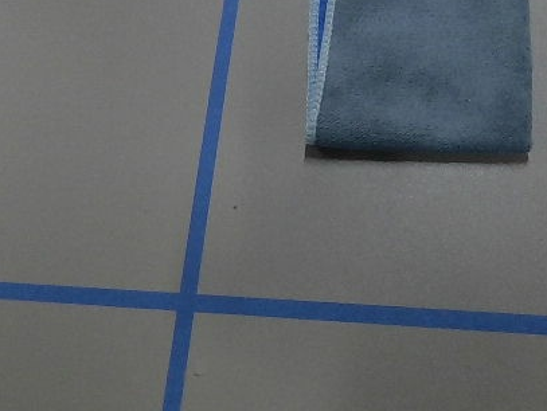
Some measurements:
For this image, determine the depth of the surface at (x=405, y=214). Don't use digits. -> Three hundred forty-three millimetres
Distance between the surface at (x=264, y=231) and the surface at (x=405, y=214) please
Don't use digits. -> Eighty millimetres
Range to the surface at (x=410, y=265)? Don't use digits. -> Three hundred thirty-four millimetres
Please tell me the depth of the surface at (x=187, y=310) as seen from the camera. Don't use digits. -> Three hundred forty-seven millimetres
